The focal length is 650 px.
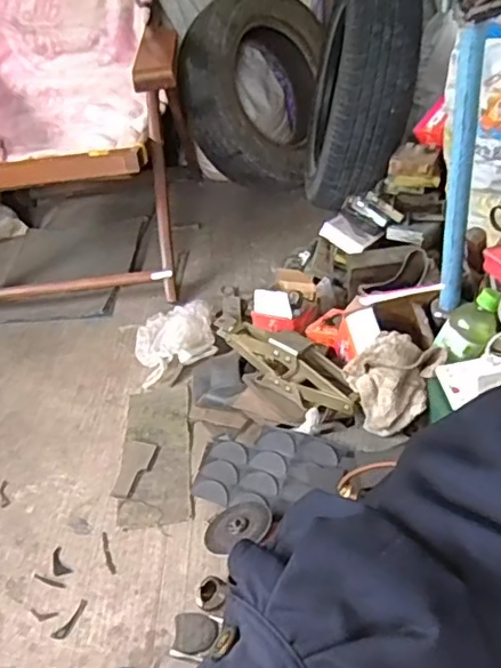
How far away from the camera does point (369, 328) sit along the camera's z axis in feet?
3.309

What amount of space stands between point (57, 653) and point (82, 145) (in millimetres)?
1142

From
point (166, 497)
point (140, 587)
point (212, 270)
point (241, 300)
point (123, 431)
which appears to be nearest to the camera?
point (140, 587)

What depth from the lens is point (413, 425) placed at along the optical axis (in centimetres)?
95.0

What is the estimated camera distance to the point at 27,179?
125.8cm

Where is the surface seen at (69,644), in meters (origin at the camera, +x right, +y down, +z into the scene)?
(-0.231, 0.395, 0.784)

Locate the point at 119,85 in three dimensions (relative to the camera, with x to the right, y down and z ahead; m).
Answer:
(-0.308, -0.574, 1.548)

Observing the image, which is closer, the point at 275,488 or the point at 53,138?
the point at 275,488

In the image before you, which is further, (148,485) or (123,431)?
(123,431)

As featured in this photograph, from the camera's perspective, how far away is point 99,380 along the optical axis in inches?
48.74

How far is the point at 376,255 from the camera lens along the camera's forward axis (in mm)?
1310

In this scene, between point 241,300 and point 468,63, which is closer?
point 468,63

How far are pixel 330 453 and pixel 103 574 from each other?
0.363 metres

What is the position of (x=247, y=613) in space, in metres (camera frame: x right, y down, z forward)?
(-0.002, 0.131, 0.292)

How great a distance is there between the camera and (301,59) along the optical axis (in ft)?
6.172

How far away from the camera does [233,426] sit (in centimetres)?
109.1

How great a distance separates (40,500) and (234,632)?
78.1 centimetres

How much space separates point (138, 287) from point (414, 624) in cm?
126.5

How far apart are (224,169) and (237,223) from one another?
144mm

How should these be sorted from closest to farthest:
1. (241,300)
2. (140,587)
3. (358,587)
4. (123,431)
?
(358,587) → (140,587) → (123,431) → (241,300)

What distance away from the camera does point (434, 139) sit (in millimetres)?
1354

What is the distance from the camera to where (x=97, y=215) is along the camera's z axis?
71.31 inches

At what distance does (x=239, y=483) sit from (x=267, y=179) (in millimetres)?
1068
